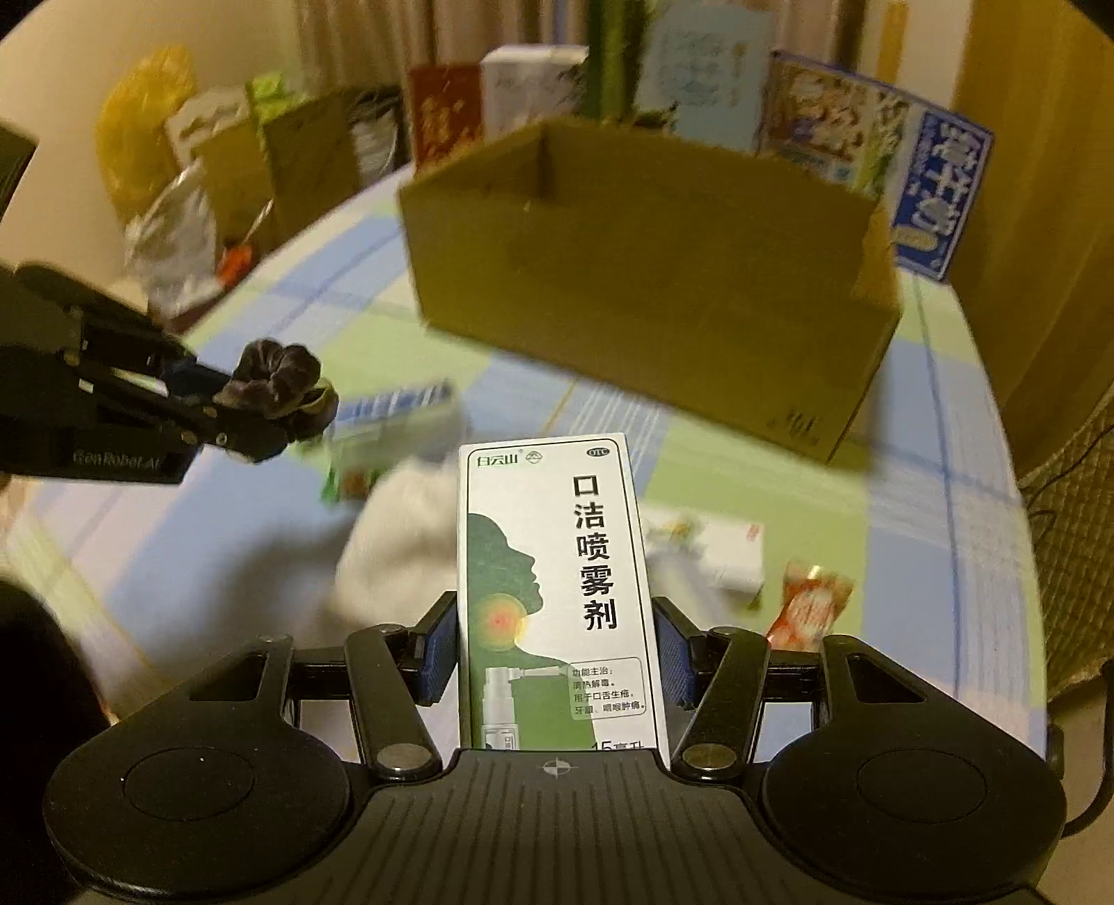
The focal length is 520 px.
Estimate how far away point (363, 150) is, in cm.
124.5
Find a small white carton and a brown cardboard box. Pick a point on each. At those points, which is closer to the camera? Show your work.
Small white carton: at (558, 651), depth ≈ 11.6 cm
Brown cardboard box: at (729, 287), depth ≈ 25.8 cm
Depths: 11.6 < 25.8
Closer to the camera: small white carton
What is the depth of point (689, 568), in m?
0.213
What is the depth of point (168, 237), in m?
0.841
